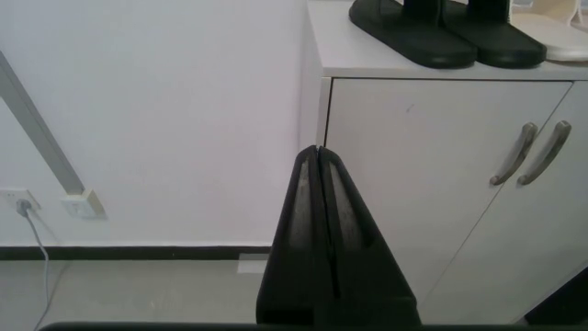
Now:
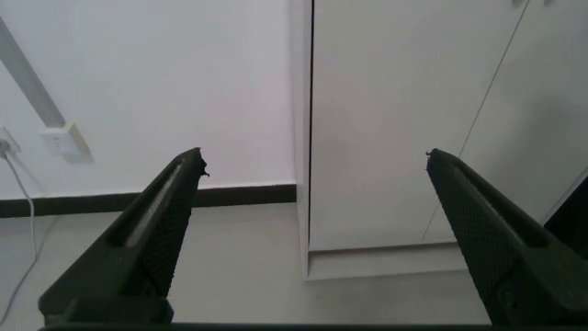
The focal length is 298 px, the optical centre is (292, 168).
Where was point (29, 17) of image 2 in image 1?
[60, 110]
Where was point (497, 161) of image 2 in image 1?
[473, 277]
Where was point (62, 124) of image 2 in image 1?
[82, 191]
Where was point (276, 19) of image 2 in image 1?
[286, 122]
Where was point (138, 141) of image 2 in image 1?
[150, 206]
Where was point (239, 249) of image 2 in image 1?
[238, 305]
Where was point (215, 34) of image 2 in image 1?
[229, 130]
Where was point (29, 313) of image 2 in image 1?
out of view
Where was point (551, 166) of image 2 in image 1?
[520, 280]
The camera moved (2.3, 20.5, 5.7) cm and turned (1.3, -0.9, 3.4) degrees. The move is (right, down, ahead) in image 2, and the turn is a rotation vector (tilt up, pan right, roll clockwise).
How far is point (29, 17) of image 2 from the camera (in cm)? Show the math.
Match in image 1: (60, 110)
Lens distortion: small
With the camera's turn undone = (60, 110) rotated by (-1.3, 0.9, -3.4) degrees = (65, 131)
Parallax in y = 131 - 17 = 114 px
Pixels from centre = 131 - 168 = -37 px
Depth = (focal length * move down - pixels from centre * move ahead) / parallax = (298 * 20.5 - (-37) * 5.7) / 114 = (6109 - (-210.9)) / 114 = 6319.9 / 114 = 55.4 cm
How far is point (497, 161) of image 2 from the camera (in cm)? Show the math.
Match in image 1: (473, 277)
Lens distortion: small
With the camera's turn undone = (473, 277) rotated by (-1.3, 0.9, -3.4) degrees = (487, 275)
Parallax in y = 275 - 161 = 114 px
Pixels from centre = 275 - 168 = 107 px
Depth = (focal length * move down - pixels from centre * move ahead) / parallax = (298 * 20.5 - 107 * 5.7) / 114 = (6109 - 609.9) / 114 = 5499.1 / 114 = 48.2 cm
